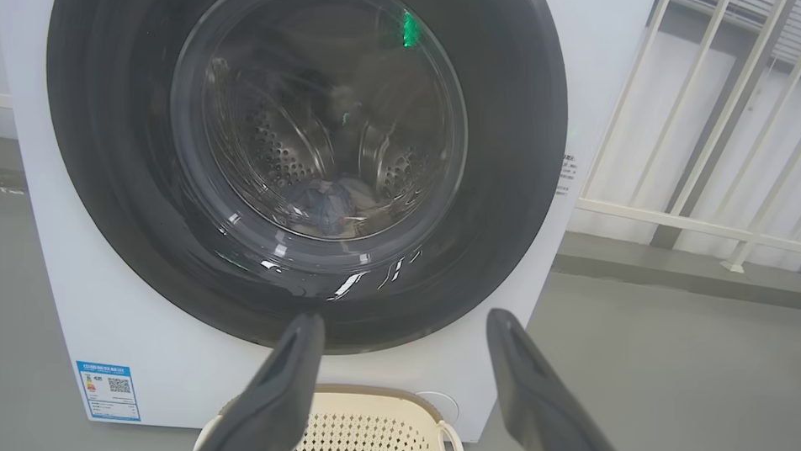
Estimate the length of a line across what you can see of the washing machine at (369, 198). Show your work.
True span ~ 55.0 cm
Edges: (30, 198), (575, 198)
Span in pixels = 575 - 30 = 545 px
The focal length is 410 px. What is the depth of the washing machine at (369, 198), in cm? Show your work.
Depth = focal length * true span / span in pixels = 410 * 55.0 / 545 = 41.4 cm
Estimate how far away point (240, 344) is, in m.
0.489
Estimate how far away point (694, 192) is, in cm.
146.4
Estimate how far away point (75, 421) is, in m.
0.538
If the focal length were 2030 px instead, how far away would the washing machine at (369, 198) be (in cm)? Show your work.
Depth = focal length * true span / span in pixels = 2030 * 55.0 / 545 = 204.9 cm
